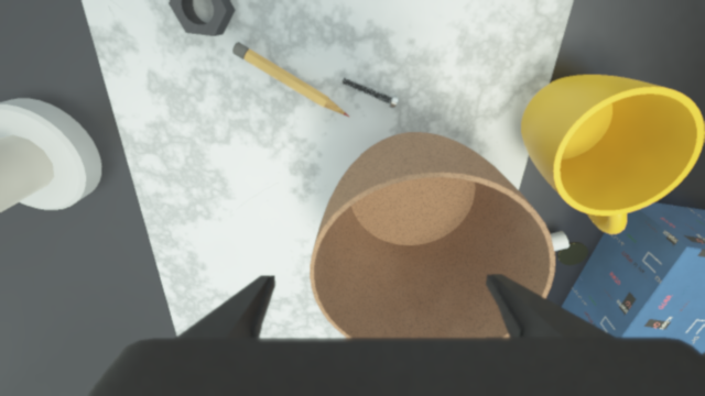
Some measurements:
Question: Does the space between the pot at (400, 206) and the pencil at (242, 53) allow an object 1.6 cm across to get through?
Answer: Yes.

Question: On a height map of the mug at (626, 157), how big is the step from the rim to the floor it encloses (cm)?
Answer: 6.7 cm.

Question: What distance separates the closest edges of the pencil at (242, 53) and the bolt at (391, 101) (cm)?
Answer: 1.3 cm.

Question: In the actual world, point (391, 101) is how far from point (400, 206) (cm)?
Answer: 9.0 cm.

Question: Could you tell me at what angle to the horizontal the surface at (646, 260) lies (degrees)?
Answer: 90°.

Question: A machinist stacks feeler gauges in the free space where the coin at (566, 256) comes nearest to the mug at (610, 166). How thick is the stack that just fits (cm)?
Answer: 5.7 cm.

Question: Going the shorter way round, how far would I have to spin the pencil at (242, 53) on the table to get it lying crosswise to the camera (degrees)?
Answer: 31°.

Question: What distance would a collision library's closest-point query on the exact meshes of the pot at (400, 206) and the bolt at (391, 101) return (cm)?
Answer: 1.9 cm.

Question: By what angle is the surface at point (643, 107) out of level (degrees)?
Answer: 85°.

